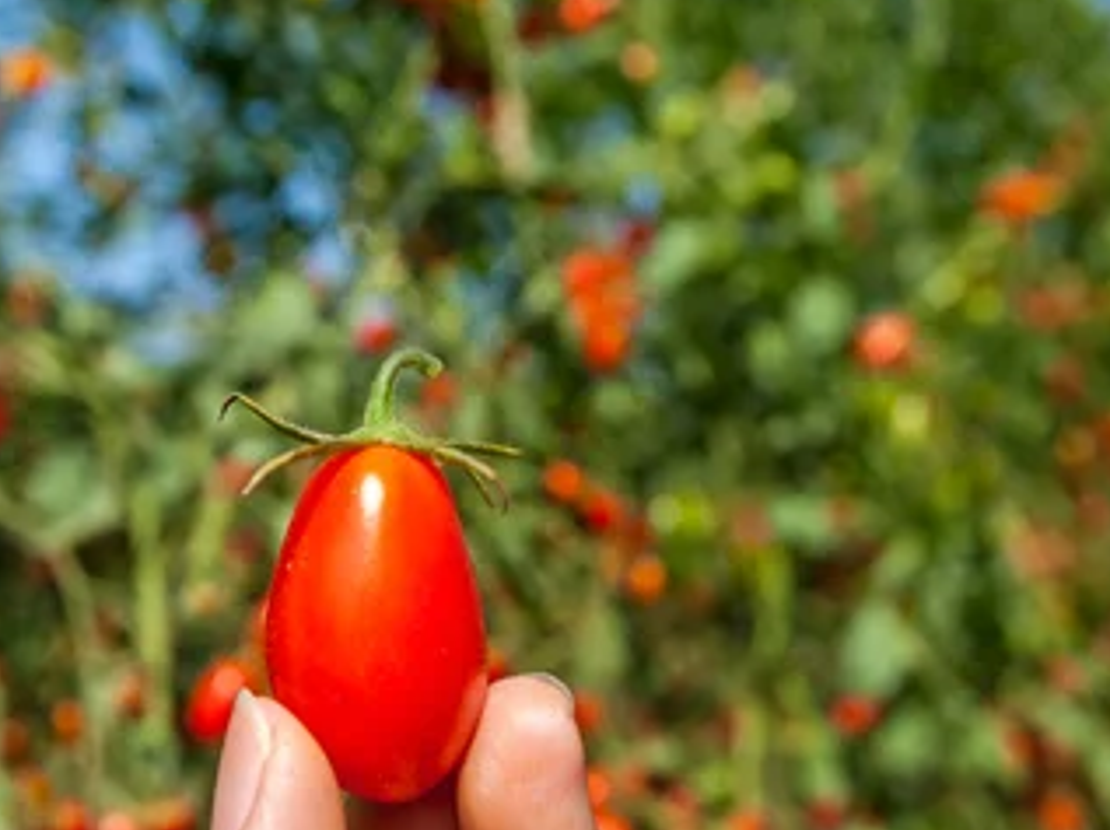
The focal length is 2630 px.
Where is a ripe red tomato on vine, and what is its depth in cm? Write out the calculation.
Position in the image: (379, 597)
Endpoints: (386, 358), (386, 800)
Size in the image = 800 - 358 = 442 px
Actual size ≈ 4.5 cm
Depth = focal length × actual size / size in the image = 2630 × 4.5 / 442 = 26.8 cm
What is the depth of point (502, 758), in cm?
27.9
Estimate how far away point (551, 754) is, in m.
0.279
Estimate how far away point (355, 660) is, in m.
0.266
